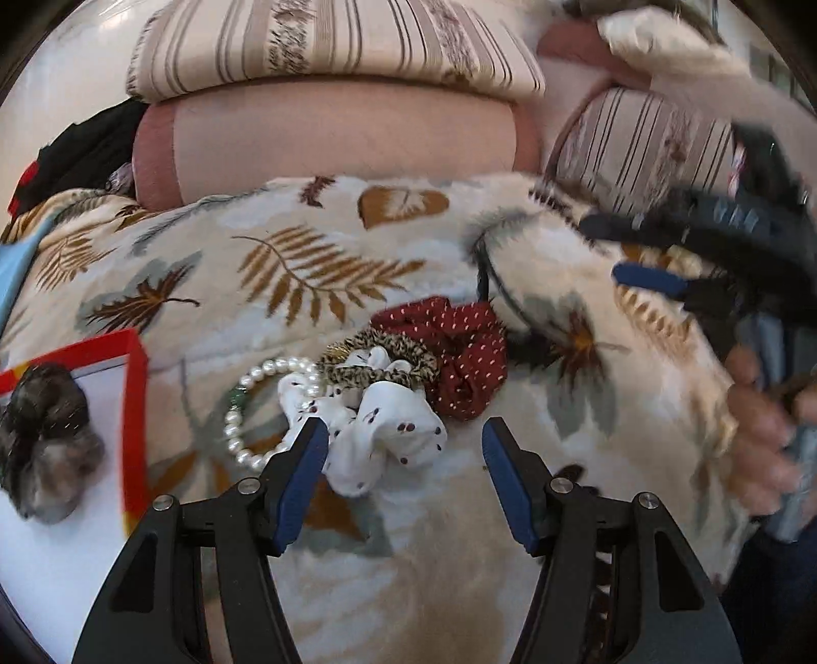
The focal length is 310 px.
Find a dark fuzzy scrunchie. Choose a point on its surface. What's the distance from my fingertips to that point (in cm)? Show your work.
Where the fingertips would meet: at (405, 423), depth ≈ 13.1 cm
Dark fuzzy scrunchie: at (401, 347), depth ≈ 17.9 cm
Ahead = object depth - fingertip depth = 17.9 - 13.1 = 4.8 cm
Right of the fingertips ≈ -0.2 cm
Down from the fingertips ≈ -3.2 cm
Total distance = √(ahead² + right² + down²) = √(4.8² + (-0.2)² + (-3.2)²) = 5.8 cm
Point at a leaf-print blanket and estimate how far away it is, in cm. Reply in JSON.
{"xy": [415, 570], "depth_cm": 11.9}
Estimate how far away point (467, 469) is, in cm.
16.2
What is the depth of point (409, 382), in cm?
15.5
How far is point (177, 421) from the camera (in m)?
0.147
